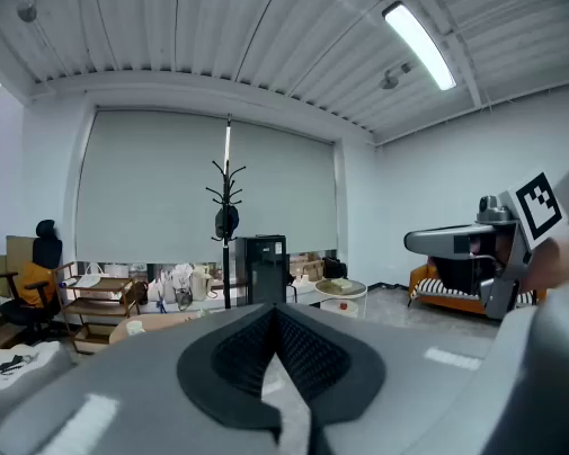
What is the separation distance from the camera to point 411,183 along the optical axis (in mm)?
2556

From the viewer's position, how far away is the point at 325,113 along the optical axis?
7.560ft

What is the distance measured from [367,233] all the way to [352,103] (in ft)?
6.946

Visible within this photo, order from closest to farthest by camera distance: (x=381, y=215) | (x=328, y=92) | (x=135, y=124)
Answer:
(x=135, y=124), (x=328, y=92), (x=381, y=215)

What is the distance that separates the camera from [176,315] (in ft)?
3.695

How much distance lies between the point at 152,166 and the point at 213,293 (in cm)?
159.0

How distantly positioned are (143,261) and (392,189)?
155.08 inches

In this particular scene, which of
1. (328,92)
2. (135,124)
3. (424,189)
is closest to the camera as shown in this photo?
(135,124)

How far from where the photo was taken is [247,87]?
5.710 feet

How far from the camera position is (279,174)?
2.251m

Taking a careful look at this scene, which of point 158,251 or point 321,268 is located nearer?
point 158,251

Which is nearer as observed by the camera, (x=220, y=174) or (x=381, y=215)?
(x=220, y=174)

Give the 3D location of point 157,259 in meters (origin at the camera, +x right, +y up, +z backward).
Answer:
(-1.360, -0.354, -1.556)

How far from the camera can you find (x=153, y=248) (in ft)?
5.058

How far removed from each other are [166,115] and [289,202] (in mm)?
1938

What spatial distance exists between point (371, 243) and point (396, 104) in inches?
90.96

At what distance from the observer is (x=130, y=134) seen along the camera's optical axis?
1.372m

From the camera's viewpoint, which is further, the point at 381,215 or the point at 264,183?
the point at 381,215

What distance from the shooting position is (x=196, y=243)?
1.766 meters

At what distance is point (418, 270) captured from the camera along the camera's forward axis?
6.690 feet

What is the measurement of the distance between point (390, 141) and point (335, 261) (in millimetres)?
2582

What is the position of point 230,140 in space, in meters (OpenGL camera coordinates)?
(-0.680, 1.103, -1.942)

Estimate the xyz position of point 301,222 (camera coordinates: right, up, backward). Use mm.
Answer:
(239, 72, -2396)
